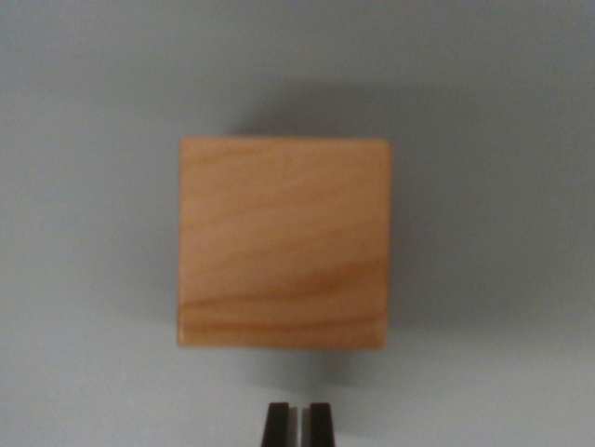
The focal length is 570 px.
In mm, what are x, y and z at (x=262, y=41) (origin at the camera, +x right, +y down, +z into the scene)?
(-10, -51, 153)

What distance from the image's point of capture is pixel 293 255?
4.55 inches

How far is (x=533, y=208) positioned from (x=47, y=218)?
5.24 inches

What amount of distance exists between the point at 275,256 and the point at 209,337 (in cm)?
2.2

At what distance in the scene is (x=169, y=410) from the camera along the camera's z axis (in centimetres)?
16.1

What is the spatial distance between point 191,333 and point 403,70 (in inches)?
3.52

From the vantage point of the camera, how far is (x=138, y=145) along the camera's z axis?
0.156 m

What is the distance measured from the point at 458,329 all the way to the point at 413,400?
0.024 meters

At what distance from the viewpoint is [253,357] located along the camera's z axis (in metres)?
0.160

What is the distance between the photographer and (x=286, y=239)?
4.54 inches

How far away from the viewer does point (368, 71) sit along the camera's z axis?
0.154 metres

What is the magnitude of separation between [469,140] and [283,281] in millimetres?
72

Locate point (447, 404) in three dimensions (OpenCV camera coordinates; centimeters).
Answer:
(4.1, 4.9, 16.1)

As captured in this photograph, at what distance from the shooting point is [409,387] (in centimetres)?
16.1

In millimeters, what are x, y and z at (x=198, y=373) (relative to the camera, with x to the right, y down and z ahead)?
(-29, 41, 160)

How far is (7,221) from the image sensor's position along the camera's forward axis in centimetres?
15.7

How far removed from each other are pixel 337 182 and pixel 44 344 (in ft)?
0.328

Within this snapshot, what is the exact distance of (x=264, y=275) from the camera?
0.116 metres
